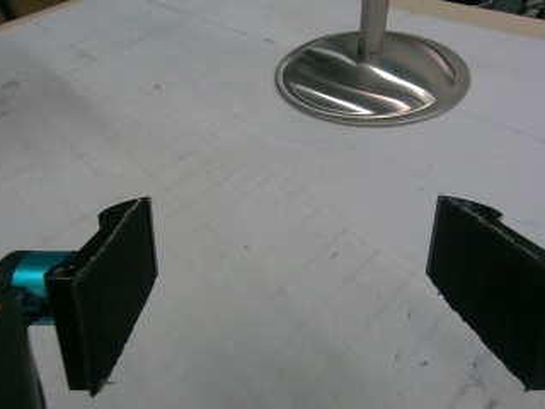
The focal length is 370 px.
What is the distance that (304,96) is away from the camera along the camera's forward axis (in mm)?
276

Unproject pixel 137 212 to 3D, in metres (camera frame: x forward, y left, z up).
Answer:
(0.088, 0.033, -0.002)

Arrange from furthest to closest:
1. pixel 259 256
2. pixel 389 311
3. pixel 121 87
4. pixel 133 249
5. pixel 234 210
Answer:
pixel 121 87
pixel 234 210
pixel 259 256
pixel 389 311
pixel 133 249

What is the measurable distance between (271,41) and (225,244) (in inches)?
9.48

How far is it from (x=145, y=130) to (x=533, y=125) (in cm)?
25.9

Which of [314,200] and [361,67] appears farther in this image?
[361,67]

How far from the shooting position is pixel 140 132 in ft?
0.882

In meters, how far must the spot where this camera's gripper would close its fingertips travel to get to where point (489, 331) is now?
0.058

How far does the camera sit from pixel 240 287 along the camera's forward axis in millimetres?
174

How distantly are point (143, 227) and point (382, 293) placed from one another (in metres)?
0.116

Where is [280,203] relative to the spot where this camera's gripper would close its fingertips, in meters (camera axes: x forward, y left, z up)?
(0.096, -0.001, 0.007)

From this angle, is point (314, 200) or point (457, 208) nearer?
point (457, 208)

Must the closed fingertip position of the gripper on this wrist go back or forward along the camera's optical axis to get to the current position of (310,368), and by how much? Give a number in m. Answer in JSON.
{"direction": "forward", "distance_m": 0.034}

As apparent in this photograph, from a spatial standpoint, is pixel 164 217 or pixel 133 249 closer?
pixel 133 249

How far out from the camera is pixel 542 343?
70 mm

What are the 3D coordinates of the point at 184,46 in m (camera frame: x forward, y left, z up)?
(0.364, 0.088, 0.157)

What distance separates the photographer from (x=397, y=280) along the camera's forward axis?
171 millimetres

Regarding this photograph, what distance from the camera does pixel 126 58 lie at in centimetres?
35.8

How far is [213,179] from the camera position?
227mm

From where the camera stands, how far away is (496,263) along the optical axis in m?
0.080

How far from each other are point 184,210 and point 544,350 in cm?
17.5

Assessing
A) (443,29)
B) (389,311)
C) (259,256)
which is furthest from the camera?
(443,29)

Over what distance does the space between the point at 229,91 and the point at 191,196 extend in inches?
4.69

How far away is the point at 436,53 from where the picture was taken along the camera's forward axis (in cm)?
29.6

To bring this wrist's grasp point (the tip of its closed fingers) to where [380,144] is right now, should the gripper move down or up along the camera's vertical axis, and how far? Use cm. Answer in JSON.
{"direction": "up", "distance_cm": 4.5}

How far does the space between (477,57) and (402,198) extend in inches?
6.92

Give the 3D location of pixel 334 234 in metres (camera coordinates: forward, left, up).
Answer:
(0.192, -0.031, -0.015)
